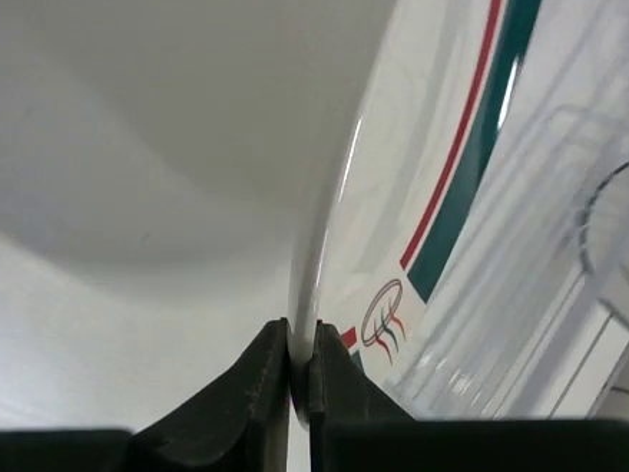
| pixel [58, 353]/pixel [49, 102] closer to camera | Pixel [49, 102] |
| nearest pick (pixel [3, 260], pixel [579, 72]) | Pixel [3, 260] |
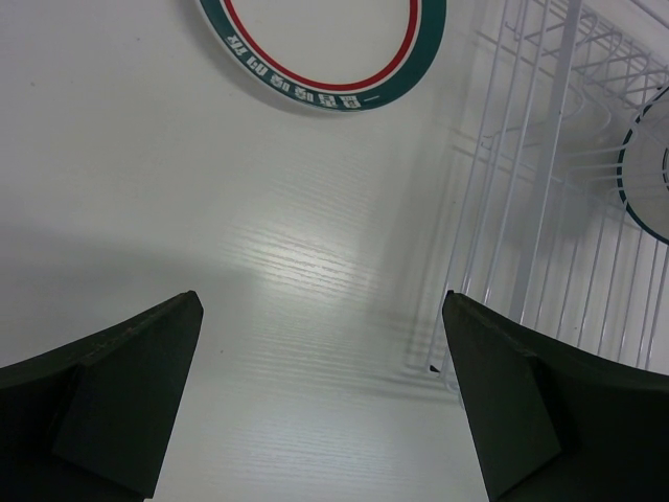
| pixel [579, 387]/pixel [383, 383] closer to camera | Pixel [579, 387] |
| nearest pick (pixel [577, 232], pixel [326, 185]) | Pixel [326, 185] |
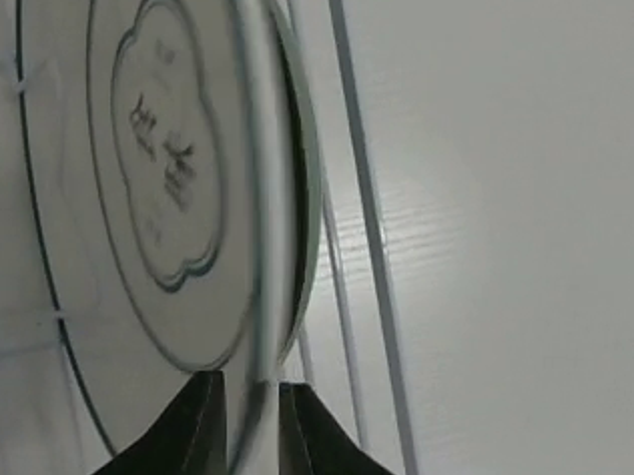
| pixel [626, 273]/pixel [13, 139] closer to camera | Pixel [13, 139] |
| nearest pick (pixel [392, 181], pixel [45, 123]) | Pixel [45, 123] |
